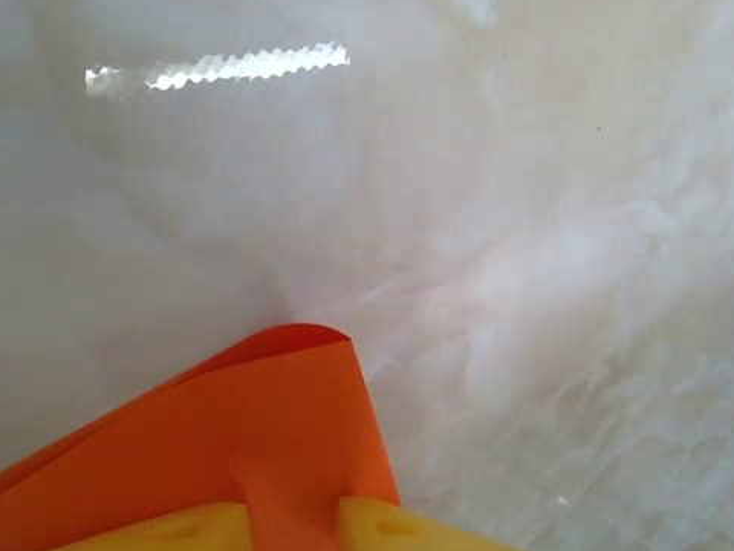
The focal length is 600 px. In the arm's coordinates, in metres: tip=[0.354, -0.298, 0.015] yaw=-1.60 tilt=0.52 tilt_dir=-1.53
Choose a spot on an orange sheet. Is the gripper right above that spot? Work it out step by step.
Orange sheet: at (268, 427)
Going straight down, the gripper lands at: (285, 523)
Error right in the image ≈ -0.004 m
Error up in the image ≈ 0.019 m
Image right, in the arm's axes = (cos(yaw), sin(yaw)) = (cos(-1.60), sin(-1.60)) = (-0.029, -1.000)
Image up, in the arm's axes = (-sin(yaw), cos(yaw)) = (1.000, -0.029)
Move = error right * image right + error up * image up = -0.004 * (-0.029, -1.000) + 0.019 * (1.000, -0.029) = (0.019, 0.003) m
Target = tip + move = (0.354, -0.298) + (0.019, 0.003) = (0.373, -0.295) m
Distance to move = sqrt(0.019^2 + 0.003^2) = 0.019 m
Lined up (within 0.02 m)? 0.019 < 0.02, so yes
